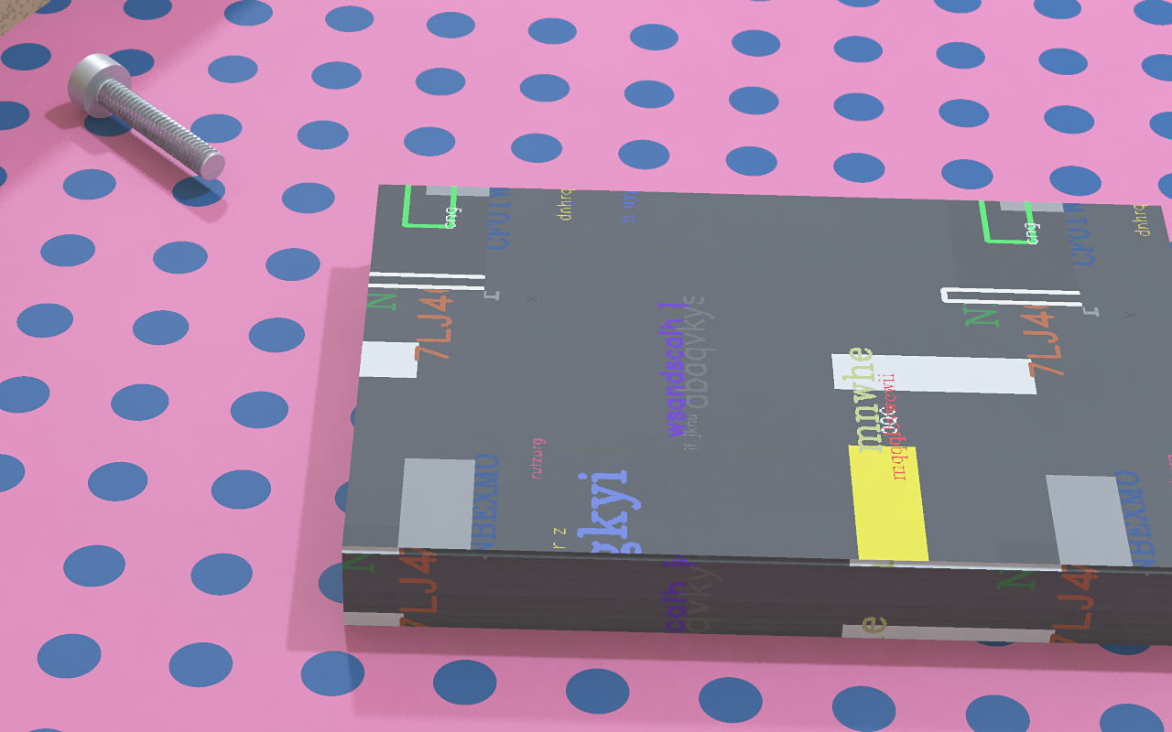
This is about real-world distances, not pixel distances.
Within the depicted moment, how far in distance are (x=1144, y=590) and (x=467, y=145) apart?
0.233m

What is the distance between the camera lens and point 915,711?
632 millimetres

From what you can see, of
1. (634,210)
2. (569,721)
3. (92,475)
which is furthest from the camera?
(634,210)

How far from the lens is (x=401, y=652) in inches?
25.25

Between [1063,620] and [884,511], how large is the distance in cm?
4.4

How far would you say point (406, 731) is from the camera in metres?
0.624

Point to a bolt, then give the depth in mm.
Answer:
(116,97), 779 mm

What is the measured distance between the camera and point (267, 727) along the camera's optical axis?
24.54 inches

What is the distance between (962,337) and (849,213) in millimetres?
52

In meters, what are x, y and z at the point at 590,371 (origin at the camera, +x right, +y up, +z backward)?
(0.001, -0.001, -0.681)

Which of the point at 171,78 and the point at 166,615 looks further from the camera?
the point at 171,78

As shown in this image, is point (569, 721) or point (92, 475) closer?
point (569, 721)

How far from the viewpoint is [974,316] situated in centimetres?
70.1

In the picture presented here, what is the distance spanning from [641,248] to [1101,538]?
0.450 ft

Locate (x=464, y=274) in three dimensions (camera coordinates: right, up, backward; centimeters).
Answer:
(-2.8, 2.1, -70.7)

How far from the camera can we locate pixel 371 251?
749 millimetres

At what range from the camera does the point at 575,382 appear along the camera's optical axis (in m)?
0.678

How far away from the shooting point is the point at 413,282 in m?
0.704
